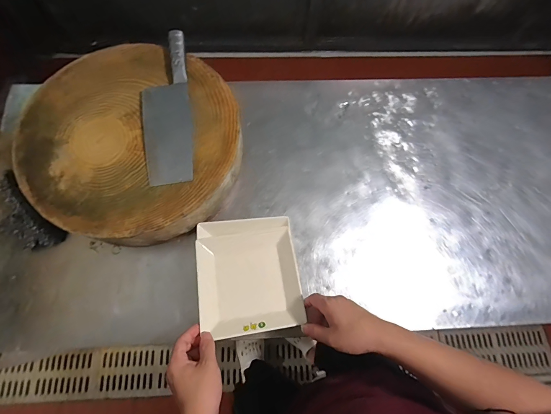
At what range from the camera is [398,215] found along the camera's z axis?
2.154 ft

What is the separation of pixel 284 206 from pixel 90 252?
419 mm

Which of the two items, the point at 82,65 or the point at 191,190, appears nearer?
the point at 191,190

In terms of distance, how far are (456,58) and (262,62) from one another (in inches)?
49.01

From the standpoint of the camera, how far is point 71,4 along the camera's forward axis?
155.7cm

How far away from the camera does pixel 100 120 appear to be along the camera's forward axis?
0.587 meters

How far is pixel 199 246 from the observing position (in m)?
0.579

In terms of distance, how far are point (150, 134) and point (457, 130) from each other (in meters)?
0.704

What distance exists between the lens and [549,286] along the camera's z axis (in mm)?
630

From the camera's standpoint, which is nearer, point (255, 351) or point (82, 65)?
point (82, 65)

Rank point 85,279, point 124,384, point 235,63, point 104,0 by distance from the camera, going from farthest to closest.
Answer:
point 235,63 → point 104,0 → point 124,384 → point 85,279

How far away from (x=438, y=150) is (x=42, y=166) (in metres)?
0.841

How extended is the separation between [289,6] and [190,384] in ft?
5.776

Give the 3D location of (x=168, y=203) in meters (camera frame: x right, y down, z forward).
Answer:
(-0.192, -0.007, 0.530)

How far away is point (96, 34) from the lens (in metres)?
1.692

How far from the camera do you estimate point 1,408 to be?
1.284 meters

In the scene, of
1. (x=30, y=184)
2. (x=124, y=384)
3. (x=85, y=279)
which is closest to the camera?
(x=30, y=184)

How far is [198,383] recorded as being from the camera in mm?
433

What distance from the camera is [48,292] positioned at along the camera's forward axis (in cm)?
59.2

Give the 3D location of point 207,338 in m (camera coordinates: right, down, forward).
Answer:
(-0.114, 0.220, 0.493)

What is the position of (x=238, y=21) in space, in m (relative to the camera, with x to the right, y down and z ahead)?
(-0.208, -1.049, 1.674)

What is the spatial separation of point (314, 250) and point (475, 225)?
371mm

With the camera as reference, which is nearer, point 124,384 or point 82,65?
point 82,65
